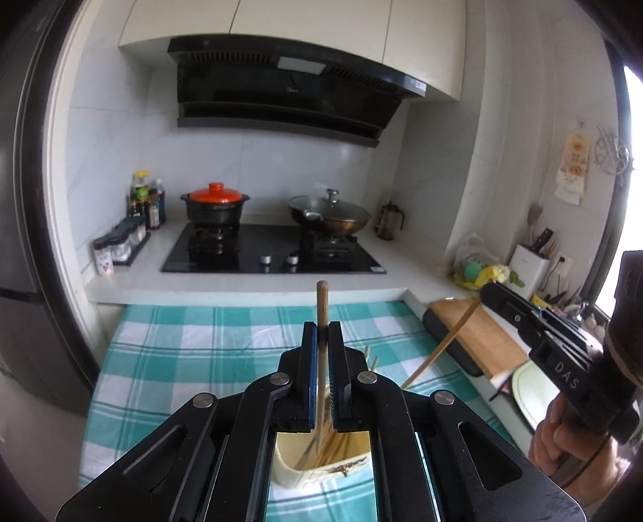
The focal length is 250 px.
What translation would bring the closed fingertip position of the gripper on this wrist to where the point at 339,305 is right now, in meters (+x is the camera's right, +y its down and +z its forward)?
(0.060, 0.083, 0.606)

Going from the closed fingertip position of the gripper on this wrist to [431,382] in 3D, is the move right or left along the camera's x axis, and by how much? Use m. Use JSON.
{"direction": "right", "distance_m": 0.272}

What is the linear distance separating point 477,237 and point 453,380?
1.987ft

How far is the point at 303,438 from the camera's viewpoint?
0.339m

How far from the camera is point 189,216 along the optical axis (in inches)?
29.92

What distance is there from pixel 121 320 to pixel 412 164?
51.31 inches

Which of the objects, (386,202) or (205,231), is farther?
(386,202)

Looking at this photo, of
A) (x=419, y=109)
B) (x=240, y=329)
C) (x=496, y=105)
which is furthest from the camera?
(x=419, y=109)

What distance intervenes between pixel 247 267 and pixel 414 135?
99.0 cm

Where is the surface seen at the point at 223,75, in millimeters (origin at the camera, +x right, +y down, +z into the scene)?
(-339, -673, 635)

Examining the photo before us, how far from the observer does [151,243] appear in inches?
30.25

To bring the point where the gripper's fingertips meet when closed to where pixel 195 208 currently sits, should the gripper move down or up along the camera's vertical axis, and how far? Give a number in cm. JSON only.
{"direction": "up", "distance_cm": 22.3}

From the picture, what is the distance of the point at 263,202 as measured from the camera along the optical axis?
1.109 meters

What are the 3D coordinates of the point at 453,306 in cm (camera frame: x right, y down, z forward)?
(42.1, 12.8, 69.3)

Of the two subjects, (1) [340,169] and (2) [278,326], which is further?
(1) [340,169]

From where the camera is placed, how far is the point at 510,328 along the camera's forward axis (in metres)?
0.657

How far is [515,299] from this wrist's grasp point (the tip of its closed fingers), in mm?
139

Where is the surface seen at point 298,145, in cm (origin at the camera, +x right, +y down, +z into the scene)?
(-9.3, -54.7, 102.9)

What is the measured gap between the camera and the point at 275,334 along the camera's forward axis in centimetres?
59.3

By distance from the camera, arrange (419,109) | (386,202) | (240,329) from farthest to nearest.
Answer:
(386,202), (419,109), (240,329)

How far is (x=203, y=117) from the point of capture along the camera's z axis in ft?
2.520

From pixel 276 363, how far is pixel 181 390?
21.9 centimetres

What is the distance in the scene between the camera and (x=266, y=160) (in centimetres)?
102.2

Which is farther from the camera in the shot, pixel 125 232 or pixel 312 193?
pixel 312 193

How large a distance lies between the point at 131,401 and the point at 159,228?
30.30 inches

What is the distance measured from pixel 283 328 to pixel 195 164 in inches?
32.31

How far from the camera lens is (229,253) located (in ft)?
2.623
